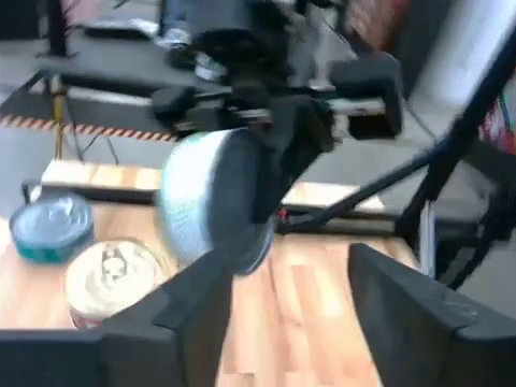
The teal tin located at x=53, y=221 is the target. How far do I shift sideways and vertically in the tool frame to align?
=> The sideways and vertical offset from the gripper's axis to the teal tin located at x=53, y=221 is 24.8 centimeters left and 10.7 centimeters down.
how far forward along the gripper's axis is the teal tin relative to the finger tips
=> Moving straight along its axis, the tool tip reaches the level of the teal tin after 26.6 centimeters.
